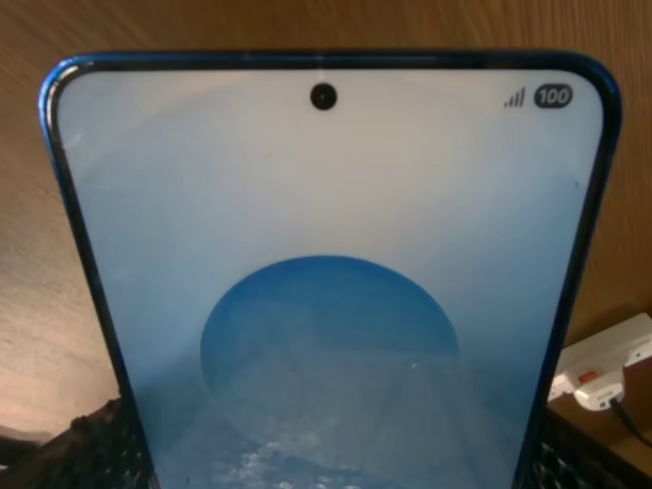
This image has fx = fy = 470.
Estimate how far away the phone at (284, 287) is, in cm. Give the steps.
Physical size ≈ 7.4 cm
Edge pixels: (90, 287), (575, 287)
Size in the image = 575 − 90 = 485 px
Depth = focal length × physical size / size in the image = 470 × 7.4 / 485 = 7.2 cm
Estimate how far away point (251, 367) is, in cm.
7.9
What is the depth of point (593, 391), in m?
0.459
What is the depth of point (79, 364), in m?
0.359
